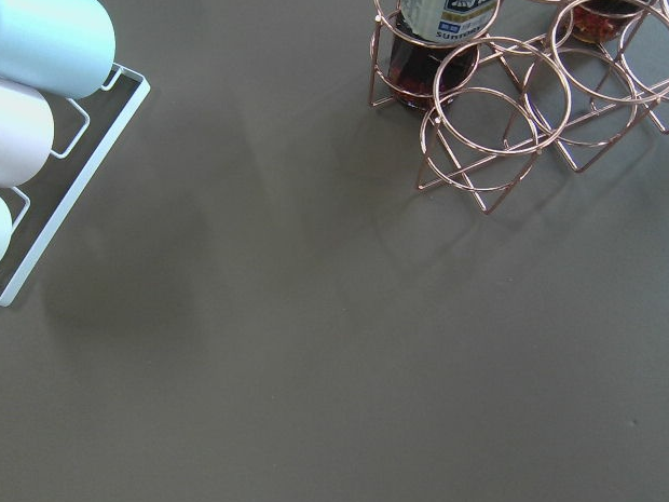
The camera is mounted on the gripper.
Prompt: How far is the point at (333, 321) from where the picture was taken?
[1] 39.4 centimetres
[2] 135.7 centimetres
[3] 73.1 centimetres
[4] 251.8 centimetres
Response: 1

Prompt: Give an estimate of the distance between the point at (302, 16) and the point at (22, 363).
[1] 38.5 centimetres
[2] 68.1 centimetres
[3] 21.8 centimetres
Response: 1

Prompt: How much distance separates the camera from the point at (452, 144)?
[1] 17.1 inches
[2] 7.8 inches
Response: 1

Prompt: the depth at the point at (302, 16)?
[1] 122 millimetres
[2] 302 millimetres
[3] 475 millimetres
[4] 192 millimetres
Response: 3

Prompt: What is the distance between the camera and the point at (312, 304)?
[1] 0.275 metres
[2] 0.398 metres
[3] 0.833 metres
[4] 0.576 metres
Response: 2

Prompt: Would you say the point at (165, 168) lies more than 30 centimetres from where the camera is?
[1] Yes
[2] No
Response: 1

